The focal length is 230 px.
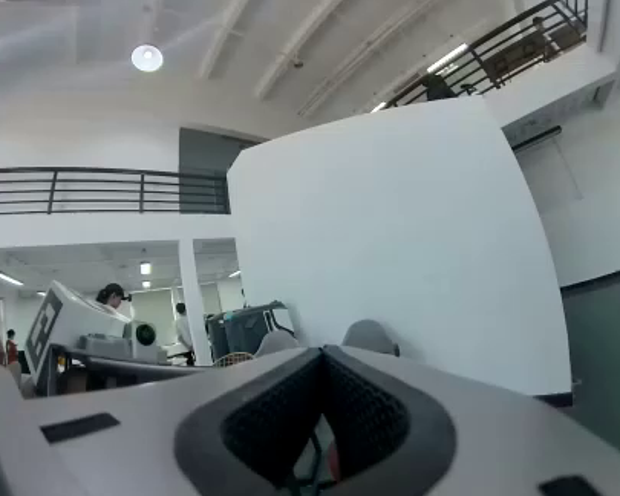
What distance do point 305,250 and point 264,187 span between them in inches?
46.99

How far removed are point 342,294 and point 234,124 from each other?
4.620 meters

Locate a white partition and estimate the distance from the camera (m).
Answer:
[401,250], 1.633 m

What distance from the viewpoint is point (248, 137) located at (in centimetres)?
499.1

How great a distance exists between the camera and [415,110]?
1450mm

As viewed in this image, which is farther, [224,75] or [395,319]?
[224,75]

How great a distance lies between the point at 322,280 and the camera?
230.0 centimetres

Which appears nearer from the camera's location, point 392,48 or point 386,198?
point 386,198

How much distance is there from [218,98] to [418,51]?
5.046 meters

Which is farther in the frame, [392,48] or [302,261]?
[392,48]

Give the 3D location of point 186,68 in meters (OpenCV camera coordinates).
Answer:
(-2.838, -3.948, 4.011)

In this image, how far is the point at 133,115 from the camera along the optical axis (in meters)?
3.519

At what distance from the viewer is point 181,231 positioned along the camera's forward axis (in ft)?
11.356

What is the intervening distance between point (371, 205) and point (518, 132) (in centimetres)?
249.8

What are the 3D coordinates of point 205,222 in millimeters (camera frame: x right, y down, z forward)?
(-1738, -409, 3687)

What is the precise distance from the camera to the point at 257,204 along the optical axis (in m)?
3.208

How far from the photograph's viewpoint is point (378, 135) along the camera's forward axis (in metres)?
1.711

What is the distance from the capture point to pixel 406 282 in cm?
162.1
